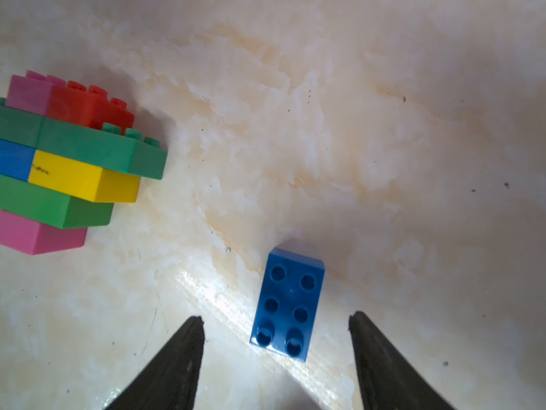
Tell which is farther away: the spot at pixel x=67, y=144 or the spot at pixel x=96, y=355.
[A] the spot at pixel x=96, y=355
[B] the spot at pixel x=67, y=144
[A] the spot at pixel x=96, y=355

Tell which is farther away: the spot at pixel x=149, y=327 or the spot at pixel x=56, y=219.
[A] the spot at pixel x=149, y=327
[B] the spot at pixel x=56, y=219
[A] the spot at pixel x=149, y=327

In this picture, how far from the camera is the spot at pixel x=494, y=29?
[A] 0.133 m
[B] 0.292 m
[A] 0.133 m

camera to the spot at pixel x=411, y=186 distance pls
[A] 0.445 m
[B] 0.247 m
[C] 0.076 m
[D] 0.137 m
[D] 0.137 m

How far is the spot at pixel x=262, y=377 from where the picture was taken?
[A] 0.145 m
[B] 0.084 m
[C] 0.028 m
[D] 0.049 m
[A] 0.145 m

